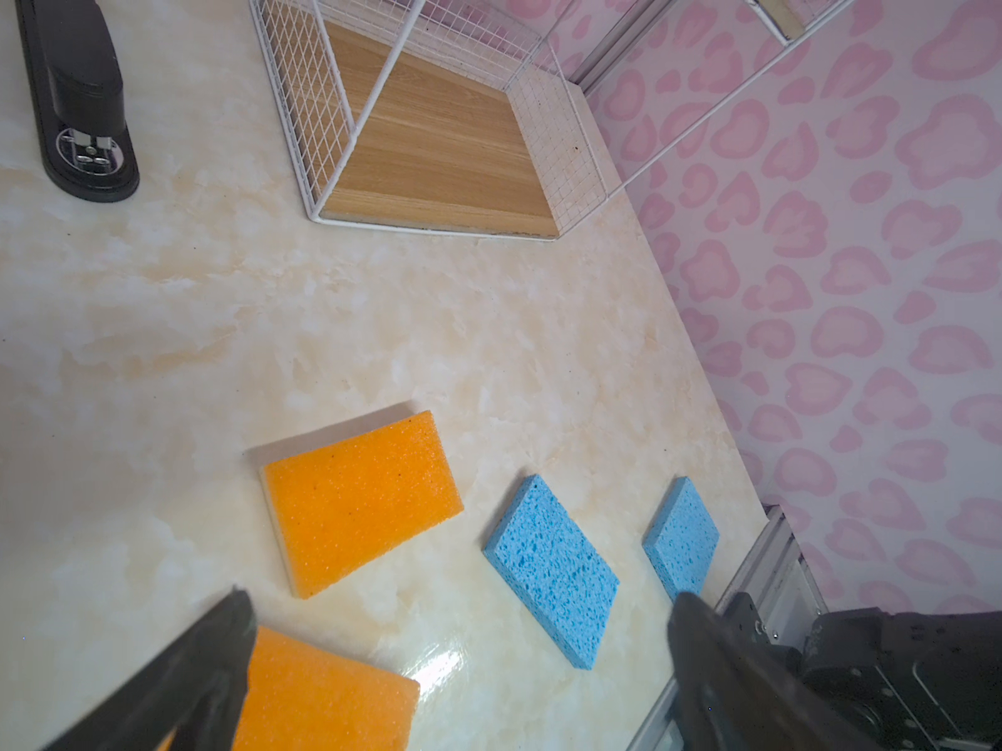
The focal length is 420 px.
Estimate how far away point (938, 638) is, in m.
0.298
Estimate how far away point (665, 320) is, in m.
0.617
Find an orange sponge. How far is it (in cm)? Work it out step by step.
Pixel: (358, 494)
Opposite edges: (280, 533), (451, 475)
Span in pixels = √((451 - 280)² + (533 - 475)²) = 181 px
Actual span ≈ 11.2 cm
Distance = focal length × actual span / span in pixels = 420 × 11.2 / 181 = 26.0 cm
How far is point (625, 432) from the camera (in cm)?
46.6
